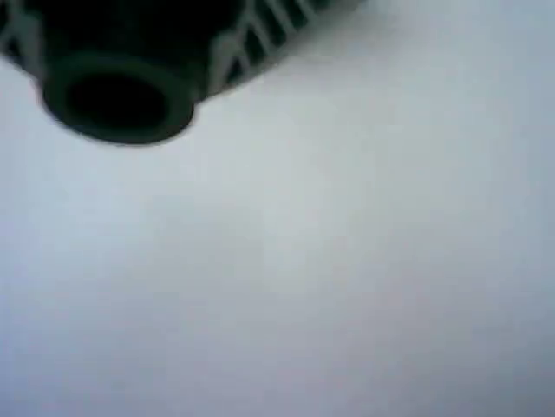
Q: how far away is point column 116, row 153 from the camera in this shot
In centimeters, please. Roughly is fine. Number only.
A: 18
Q: how far away is point column 106, row 152 from the camera in this shot
In centimeters, please. Roughly is fine. Number only.
A: 18
